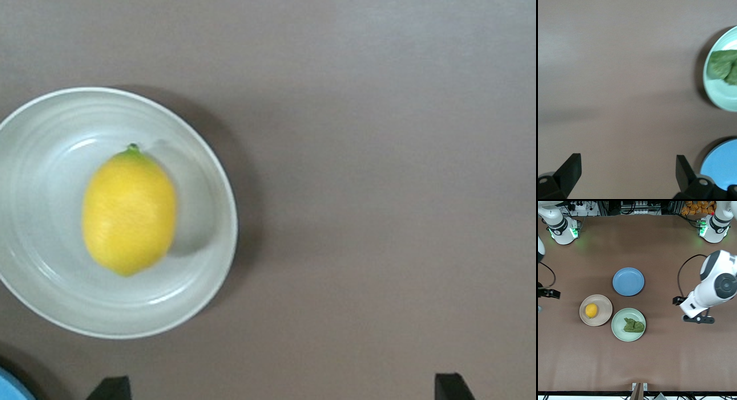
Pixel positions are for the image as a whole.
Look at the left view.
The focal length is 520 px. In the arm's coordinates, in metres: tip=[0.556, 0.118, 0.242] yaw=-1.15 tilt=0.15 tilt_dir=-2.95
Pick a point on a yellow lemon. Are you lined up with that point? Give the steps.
Yellow lemon: pixel (130, 212)
Where the gripper would land: (312, 189)
Gap right in the picture ≈ -0.119 m
Gap up in the picture ≈ 0.001 m
Picture right, in the arm's axes = (cos(yaw), sin(yaw)) = (cos(-1.15), sin(-1.15)) = (0.408, -0.913)
Picture up, in the arm's axes = (-sin(yaw), cos(yaw)) = (0.913, 0.408)
Move = gap right · picture right + gap up · picture up = -0.119 · (0.408, -0.913) + 0.001 · (0.913, 0.408) = (-0.048, 0.109) m
Goal = tip + move = (0.556, 0.118) + (-0.048, 0.109) = (0.508, 0.227) m
Distance to move = √((-0.048)² + 0.109²) = 0.119 m
Lined up (within 0.02 m)? 0.119 ≥ 0.02, so no
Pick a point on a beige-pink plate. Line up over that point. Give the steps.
Beige-pink plate: pixel (29, 188)
Where the gripper would land: (312, 189)
Gap right in the picture ≈ -0.217 m
Gap up in the picture ≈ 0.004 m
Picture right, in the arm's axes = (cos(yaw), sin(yaw)) = (cos(-1.15), sin(-1.15)) = (0.408, -0.913)
Picture up, in the arm's axes = (-sin(yaw), cos(yaw)) = (0.913, 0.408)
Move = gap right · picture right + gap up · picture up = -0.217 · (0.408, -0.913) + 0.004 · (0.913, 0.408) = (-0.085, 0.200) m
Goal = tip + move = (0.556, 0.118) + (-0.085, 0.200) = (0.471, 0.318) m
Distance to move = √((-0.085)² + 0.200²) = 0.217 m
Lined up before moving (within 0.02 m)? 0.217 ≥ 0.02, so no
